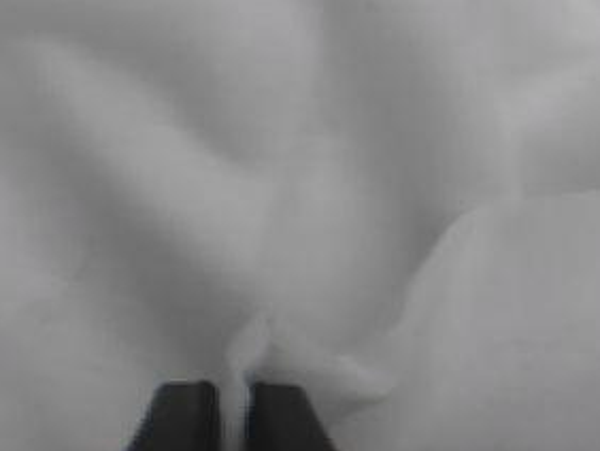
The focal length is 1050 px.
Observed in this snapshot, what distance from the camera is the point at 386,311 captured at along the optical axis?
0.158 m

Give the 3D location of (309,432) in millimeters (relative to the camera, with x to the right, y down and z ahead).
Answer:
(1, 21, 106)

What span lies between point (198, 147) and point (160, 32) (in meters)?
0.018

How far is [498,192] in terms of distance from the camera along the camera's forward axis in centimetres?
15.4

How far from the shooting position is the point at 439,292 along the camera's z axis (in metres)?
0.152

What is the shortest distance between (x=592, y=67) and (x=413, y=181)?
0.030 meters

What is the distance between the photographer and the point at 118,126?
0.161 m

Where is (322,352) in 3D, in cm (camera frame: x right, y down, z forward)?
(0.3, 1.9, 15.6)

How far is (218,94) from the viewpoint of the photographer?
0.513 feet

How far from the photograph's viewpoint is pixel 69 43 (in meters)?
0.163

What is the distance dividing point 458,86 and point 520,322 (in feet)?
0.112

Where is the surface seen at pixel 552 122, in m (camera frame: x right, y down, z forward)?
(0.036, -0.015, 0.154)

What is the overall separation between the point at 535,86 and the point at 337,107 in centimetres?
2.8

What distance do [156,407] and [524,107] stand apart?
0.074 meters

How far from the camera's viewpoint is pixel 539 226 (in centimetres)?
15.3

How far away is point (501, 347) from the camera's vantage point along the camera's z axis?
0.146 m

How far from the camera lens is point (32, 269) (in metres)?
0.171
